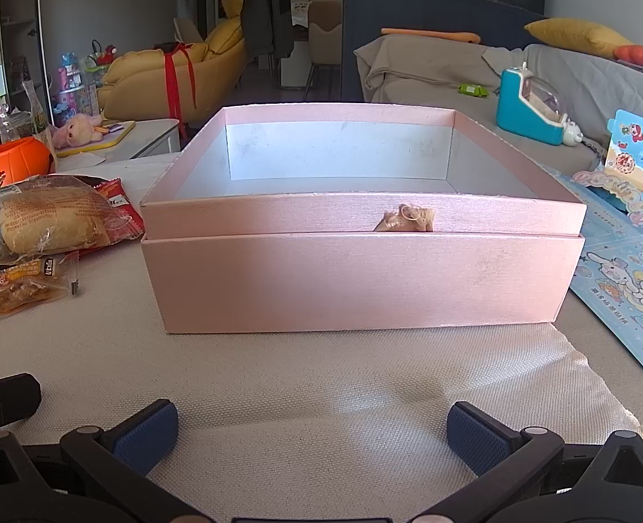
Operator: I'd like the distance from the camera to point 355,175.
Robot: Close to 13.8 inches.
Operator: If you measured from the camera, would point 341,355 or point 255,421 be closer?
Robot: Point 255,421 is nearer the lens.
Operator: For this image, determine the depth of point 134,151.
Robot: Maybe 34.7 inches.
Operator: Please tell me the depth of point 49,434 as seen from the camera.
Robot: About 4.8 inches.
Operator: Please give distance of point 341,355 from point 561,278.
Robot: Close to 4.5 inches.
